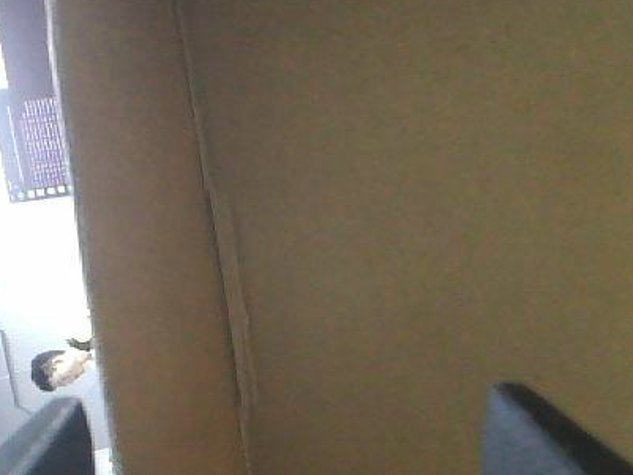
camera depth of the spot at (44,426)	0.10m
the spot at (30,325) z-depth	3.39m
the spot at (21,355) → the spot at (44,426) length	3.55m
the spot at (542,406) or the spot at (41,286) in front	the spot at (542,406)
